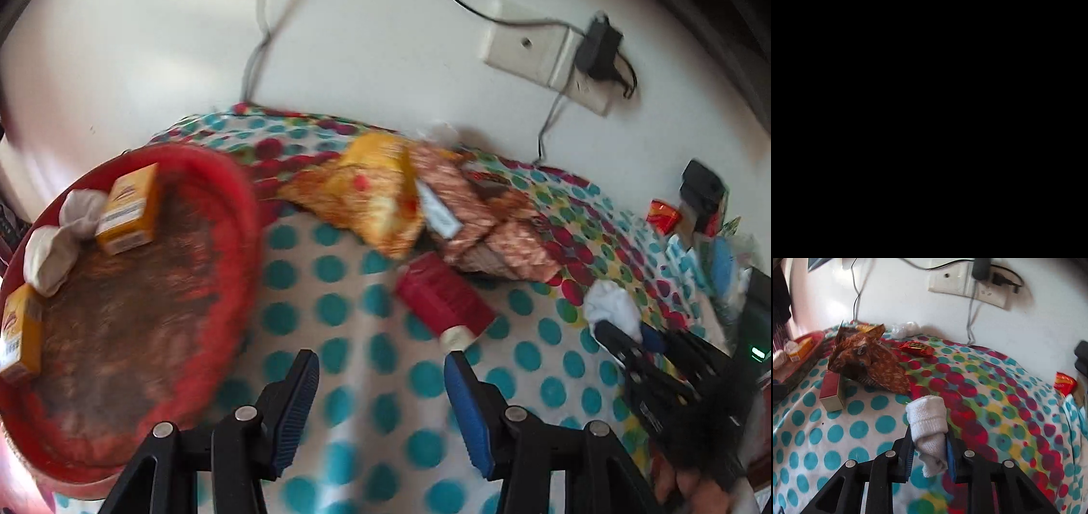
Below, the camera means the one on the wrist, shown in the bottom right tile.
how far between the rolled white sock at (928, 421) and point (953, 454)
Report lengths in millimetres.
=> 33 millimetres.
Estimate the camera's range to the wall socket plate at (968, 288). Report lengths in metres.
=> 0.209 metres.
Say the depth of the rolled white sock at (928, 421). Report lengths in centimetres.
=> 9.7 centimetres.
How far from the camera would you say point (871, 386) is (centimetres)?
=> 18.2 centimetres.
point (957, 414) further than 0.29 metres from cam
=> No.
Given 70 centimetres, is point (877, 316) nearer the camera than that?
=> Yes.
